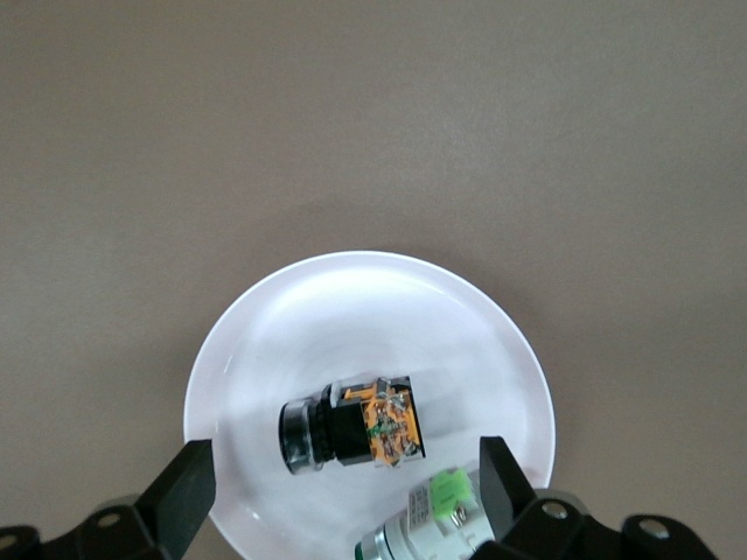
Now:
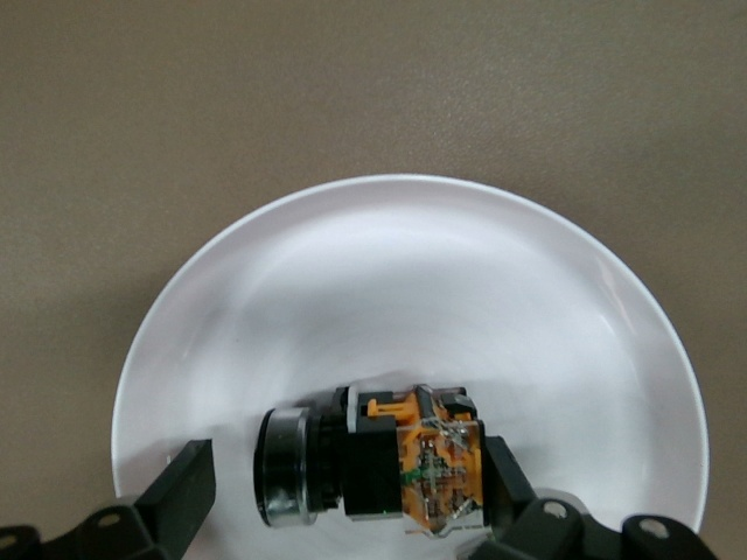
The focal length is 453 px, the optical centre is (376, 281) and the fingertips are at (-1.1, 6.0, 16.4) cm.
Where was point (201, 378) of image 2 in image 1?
[238, 383]
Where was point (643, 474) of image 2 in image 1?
[522, 418]
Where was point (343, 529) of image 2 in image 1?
[339, 471]
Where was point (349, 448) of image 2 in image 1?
[334, 419]
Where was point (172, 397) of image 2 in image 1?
[220, 397]
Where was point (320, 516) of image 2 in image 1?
[325, 465]
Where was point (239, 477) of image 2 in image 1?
[271, 444]
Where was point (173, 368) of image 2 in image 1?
[220, 378]
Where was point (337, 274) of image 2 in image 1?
[319, 313]
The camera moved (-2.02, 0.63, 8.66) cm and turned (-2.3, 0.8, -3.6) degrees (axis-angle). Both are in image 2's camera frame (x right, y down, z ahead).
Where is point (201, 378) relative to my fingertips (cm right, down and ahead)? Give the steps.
Same point in image 1: (238, 383)
Lens distortion: small
Corrected for the turn = (238, 383) rotated by (2.3, -0.8, 3.6) degrees = (227, 355)
Shift in x = 227 - 201 = 26 px
Pixels from centre = 227 - 376 = -149 px
Depth = (focal length * move right - pixels from centre * move ahead) / shift = (453 * (-2.02) - (-149) * 8.66) / 26 = (-915.06 - (-1290.34)) / 26 = 375.28 / 26 = 14.4 cm
Right of the camera = (x - centre x) * depth / focal length = (201 - 376) * 14.4 / 453 = -5.6 cm
Down from the camera = (y - centre y) * depth / focal length = (378 - 281) * 14.4 / 453 = 3.1 cm
From the fingertips = (right, down, depth) - fingertips = (-5.6, 3.1, 14.4) - (-1.1, 6.0, 16.4) = (-4.5, -2.9, -2.0) cm
Is that point where the fingertips would close? no
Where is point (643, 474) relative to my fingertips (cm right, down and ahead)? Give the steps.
Same point in image 1: (522, 418)
Lens distortion: small
Corrected for the turn = (522, 418) rotated by (2.3, -0.8, 3.6) degrees = (505, 406)
Shift in x = 505 - 643 = -138 px
Pixels from centre = 505 - 376 = 129 px
Depth = (focal length * move right - pixels from centre * move ahead) / shift = (453 * (-2.02) - 129 * 8.66) / (-138) = (-915.06 - 1117.14) / (-138) = -2032.2 / (-138) = 14.7 cm
Right of the camera ≈ 8.8 cm
Down from the camera ≈ 6.4 cm
From the fingertips = (right, down, depth) - fingertips = (8.8, 6.4, 14.7) - (-1.1, 6.0, 16.4) = (9.9, 0.4, -1.7) cm
Is that point where the fingertips would close? no
